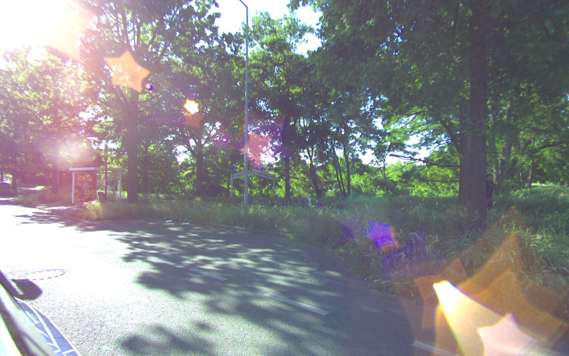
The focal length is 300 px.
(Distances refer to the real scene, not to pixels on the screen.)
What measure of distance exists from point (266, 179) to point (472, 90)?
2293cm

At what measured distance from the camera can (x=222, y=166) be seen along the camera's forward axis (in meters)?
27.3

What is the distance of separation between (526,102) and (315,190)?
64.4ft

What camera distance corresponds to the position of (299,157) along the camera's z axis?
22.7m

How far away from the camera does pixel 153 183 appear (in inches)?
1278

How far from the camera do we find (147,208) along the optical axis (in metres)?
13.4

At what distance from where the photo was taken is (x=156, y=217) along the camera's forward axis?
12834 mm

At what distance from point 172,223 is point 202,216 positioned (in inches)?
52.0

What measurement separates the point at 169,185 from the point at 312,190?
15653 mm

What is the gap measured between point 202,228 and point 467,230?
7832 millimetres

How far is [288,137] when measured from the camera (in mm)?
14723

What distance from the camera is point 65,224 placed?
11472 millimetres

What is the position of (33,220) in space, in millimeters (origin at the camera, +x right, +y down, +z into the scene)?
(-10793, 1779, 12687)

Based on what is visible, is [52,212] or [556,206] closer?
[556,206]

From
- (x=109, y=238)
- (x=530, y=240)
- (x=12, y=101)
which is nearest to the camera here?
(x=530, y=240)

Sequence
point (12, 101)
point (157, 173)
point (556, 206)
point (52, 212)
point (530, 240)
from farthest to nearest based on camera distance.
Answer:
point (157, 173)
point (12, 101)
point (52, 212)
point (556, 206)
point (530, 240)

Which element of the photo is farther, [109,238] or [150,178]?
[150,178]

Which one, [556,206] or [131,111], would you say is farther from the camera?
[131,111]

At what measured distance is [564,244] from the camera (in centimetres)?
468

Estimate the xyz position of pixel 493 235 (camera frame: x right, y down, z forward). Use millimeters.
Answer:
(3480, 921, 5000)

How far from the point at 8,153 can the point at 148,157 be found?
17292 mm

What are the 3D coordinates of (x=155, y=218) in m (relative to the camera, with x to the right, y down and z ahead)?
(-5.54, 1.71, 12.73)

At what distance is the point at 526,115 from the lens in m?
6.99
